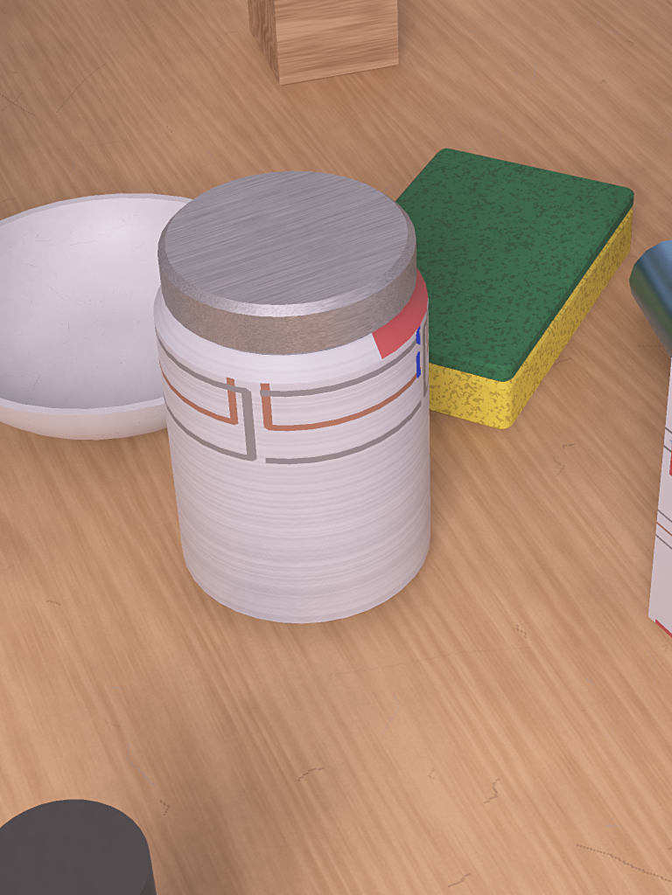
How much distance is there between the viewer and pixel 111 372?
607 millimetres

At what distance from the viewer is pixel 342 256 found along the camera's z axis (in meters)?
0.467

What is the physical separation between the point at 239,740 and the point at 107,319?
0.626 ft

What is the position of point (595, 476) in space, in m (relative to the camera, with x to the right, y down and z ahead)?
(0.077, 0.009, 0.565)

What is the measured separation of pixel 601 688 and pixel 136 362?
0.197 meters

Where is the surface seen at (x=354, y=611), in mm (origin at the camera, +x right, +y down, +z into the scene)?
(5, 45, 514)

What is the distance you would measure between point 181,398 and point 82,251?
6.79 inches

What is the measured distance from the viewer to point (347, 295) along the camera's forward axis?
0.455 metres

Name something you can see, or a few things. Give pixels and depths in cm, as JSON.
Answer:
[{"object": "sponge", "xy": [507, 274], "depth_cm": 60.4}]

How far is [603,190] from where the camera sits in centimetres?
64.0

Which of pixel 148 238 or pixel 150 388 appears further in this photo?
pixel 148 238

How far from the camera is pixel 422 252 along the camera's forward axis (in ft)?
2.020

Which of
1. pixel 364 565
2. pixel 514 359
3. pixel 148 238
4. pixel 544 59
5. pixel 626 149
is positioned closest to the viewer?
pixel 364 565

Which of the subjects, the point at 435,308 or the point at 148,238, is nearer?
the point at 435,308

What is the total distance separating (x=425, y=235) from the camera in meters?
0.623

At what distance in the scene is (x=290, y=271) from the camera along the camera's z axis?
463 millimetres

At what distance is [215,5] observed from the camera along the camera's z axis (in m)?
0.814

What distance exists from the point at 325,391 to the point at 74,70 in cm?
35.5
